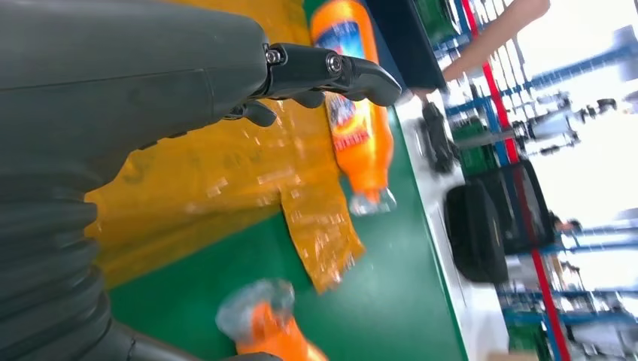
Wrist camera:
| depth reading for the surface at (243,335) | 249 mm |
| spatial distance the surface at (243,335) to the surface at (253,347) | 11 mm |
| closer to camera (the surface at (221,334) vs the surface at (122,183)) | the surface at (122,183) |
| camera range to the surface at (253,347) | 246 mm |
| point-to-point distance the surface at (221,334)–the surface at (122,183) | 141 mm |
